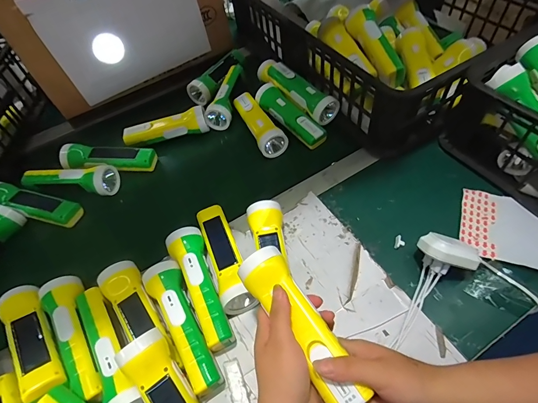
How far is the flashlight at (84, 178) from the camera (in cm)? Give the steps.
Endpoints: (21, 180), (121, 180)
Real span ≈ 18.2 cm
Apparent span = 121 − 21 = 100 px
Focal length ≈ 320 px
Distance from the camera = focal length × real span ÷ apparent span = 320 × 18.2 ÷ 100 = 58.2 cm
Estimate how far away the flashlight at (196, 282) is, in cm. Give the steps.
Endpoints: (179, 229), (226, 347)
Real span ≈ 17.5 cm
Apparent span = √((226 − 179)² + (347 − 229)²) = 127 px
Distance from the camera = focal length × real span ÷ apparent span = 320 × 17.5 ÷ 127 = 44.1 cm
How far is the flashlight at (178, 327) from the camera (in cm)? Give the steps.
Endpoints: (157, 262), (208, 394)
Real span ≈ 18.2 cm
Apparent span = √((208 − 157)² + (394 − 262)²) = 142 px
Distance from the camera = focal length × real span ÷ apparent span = 320 × 18.2 ÷ 142 = 41.0 cm
